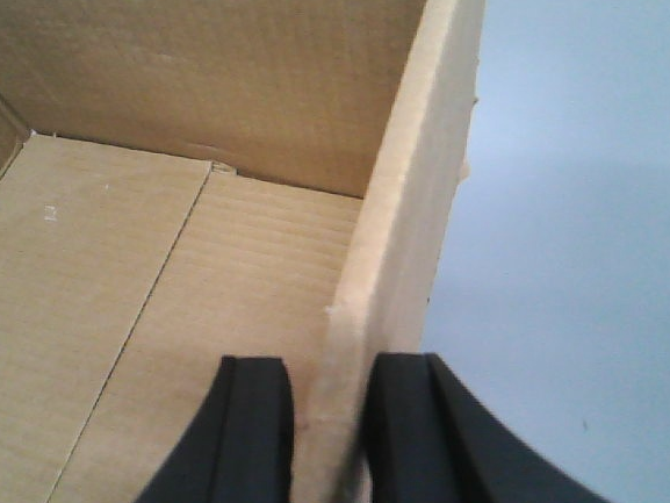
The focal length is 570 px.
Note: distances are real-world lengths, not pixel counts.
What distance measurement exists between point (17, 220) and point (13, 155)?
55mm

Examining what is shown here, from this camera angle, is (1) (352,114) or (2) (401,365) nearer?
(2) (401,365)

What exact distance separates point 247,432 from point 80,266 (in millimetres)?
292

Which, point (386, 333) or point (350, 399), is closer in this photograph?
point (350, 399)

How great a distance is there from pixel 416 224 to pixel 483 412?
64mm

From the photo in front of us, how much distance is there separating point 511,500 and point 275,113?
0.839 ft

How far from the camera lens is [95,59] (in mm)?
303

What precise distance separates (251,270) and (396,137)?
8.54 inches

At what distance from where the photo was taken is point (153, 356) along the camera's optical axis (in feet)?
1.009

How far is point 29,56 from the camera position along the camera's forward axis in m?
0.318

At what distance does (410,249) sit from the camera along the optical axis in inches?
5.47

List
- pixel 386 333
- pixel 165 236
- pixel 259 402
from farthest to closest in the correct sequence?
pixel 165 236, pixel 386 333, pixel 259 402

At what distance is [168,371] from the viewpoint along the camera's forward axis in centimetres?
30.3

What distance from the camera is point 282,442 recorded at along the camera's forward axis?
8.6 cm

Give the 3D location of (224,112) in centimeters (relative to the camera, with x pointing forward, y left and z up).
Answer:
(31.0, 6.0, 7.6)

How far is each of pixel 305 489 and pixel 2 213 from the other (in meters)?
0.355

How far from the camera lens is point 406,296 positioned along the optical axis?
14.9 cm

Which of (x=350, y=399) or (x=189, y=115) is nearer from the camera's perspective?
(x=350, y=399)

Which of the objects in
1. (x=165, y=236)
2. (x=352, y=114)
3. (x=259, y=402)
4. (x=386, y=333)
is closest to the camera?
(x=259, y=402)

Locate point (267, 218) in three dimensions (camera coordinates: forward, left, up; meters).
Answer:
(0.339, 0.040, 0.019)

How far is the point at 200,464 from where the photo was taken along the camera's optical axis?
77 mm

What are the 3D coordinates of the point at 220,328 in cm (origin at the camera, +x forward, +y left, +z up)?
(31.0, 6.2, -4.1)

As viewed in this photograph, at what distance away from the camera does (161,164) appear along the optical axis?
36.7cm
